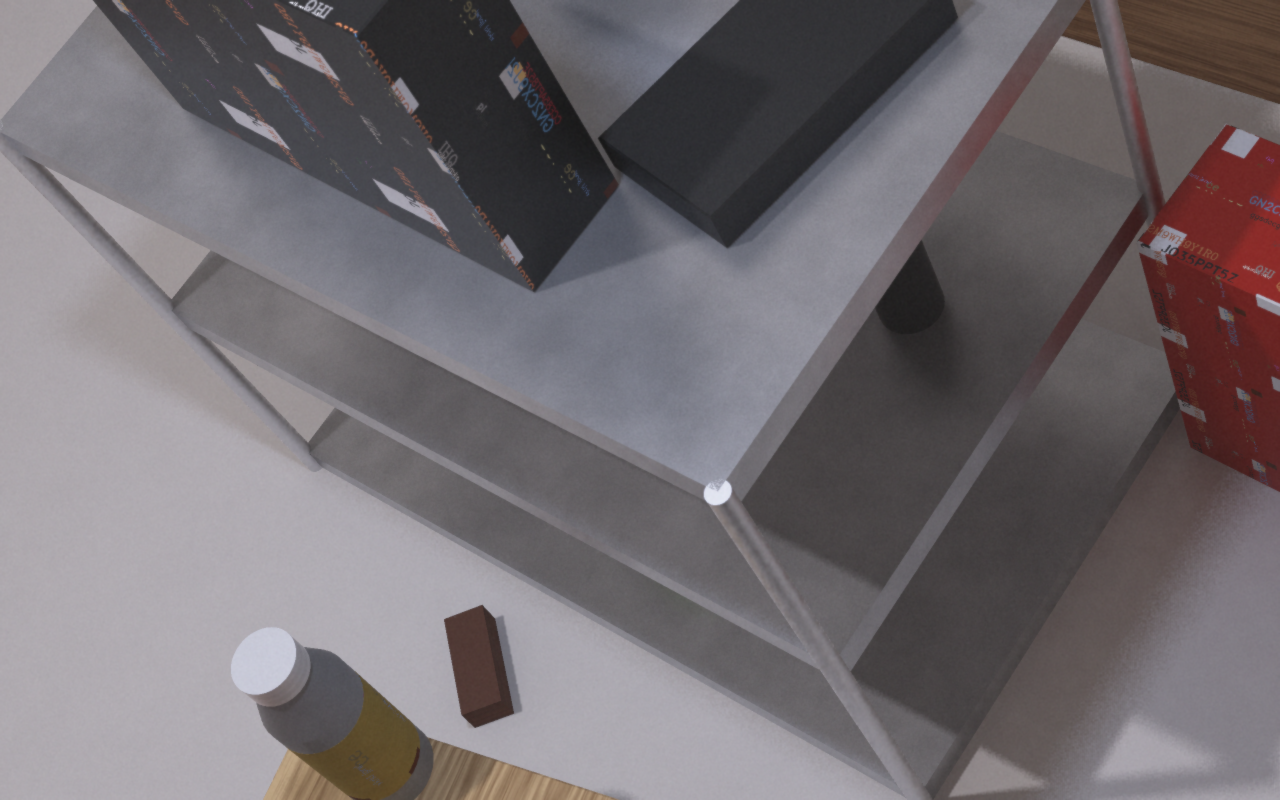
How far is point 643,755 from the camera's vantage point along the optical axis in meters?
1.08

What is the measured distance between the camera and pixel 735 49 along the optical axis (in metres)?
0.83

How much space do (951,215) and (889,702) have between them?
9.33 inches

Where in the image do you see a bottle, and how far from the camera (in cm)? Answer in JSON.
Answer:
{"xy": [332, 718], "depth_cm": 90.3}

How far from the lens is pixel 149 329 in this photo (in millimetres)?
1345

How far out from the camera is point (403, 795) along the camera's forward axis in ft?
3.17

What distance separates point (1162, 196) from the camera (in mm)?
947

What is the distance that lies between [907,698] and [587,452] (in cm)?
20.1

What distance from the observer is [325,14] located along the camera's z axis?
0.71 metres

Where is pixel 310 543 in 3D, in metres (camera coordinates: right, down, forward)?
(-0.187, 0.081, 1.218)

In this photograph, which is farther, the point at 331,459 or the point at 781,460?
the point at 331,459

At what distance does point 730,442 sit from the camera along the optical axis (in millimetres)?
762

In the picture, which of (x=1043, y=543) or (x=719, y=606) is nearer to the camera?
(x=719, y=606)

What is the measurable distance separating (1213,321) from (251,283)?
47.6 centimetres

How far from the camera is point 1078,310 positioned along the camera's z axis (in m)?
0.94

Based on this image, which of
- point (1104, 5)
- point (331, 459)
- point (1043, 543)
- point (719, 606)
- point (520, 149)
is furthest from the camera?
point (331, 459)

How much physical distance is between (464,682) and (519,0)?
379 millimetres

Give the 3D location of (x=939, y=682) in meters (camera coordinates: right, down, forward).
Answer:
(0.143, 0.135, 1.027)
